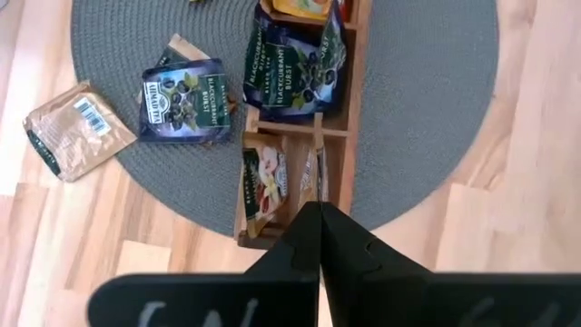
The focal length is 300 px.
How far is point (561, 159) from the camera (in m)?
0.26
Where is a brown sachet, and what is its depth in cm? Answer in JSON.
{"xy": [77, 133], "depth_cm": 24.2}
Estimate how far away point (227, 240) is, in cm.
25.2
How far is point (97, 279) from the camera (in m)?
0.25
